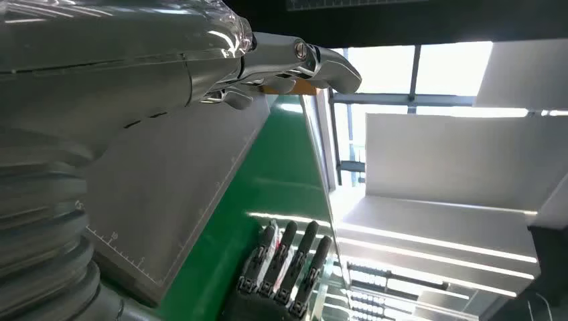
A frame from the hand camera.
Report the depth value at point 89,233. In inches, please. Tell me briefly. From the viewpoint of this photo, point 89,233 is 9.2 in away.
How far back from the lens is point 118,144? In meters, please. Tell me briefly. Point 118,144 is at a depth of 0.257 m.
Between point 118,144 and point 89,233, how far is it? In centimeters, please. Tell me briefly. The segment joining point 89,233 and point 118,144 has a length of 7.9 cm.
